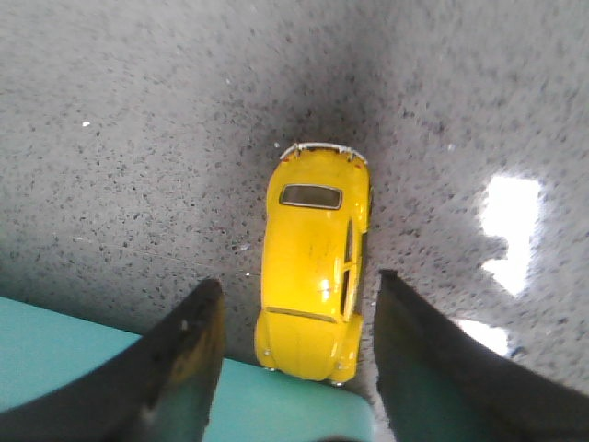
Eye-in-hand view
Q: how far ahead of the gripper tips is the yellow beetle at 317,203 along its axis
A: 6.3 centimetres
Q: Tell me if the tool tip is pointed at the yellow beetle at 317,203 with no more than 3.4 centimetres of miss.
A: yes
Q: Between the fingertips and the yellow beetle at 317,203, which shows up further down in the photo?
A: the fingertips
